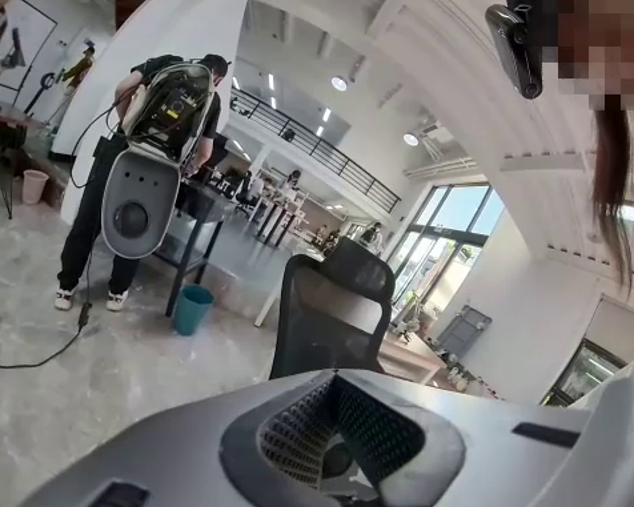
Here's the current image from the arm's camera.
From the camera, how far is the teal bin near (x=193, y=308)? Estimated at 3.7 feet.
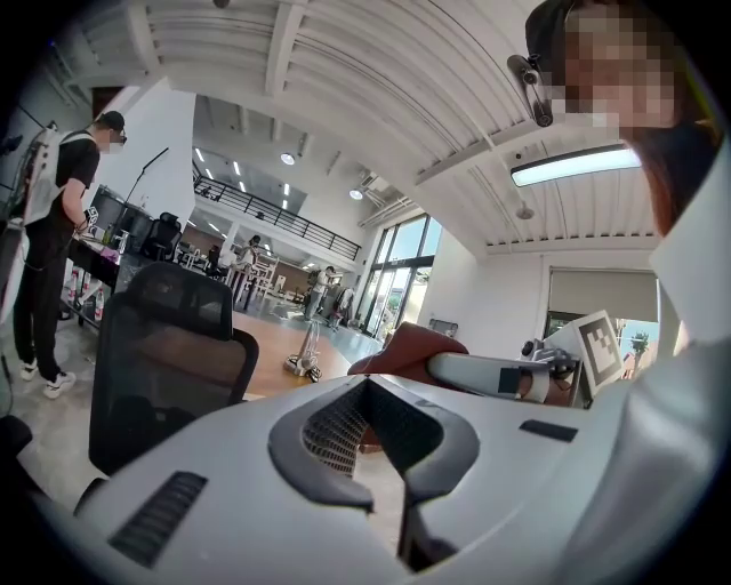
From the camera, how far is the point at (x=423, y=160)? Estimated at 5.9 feet.
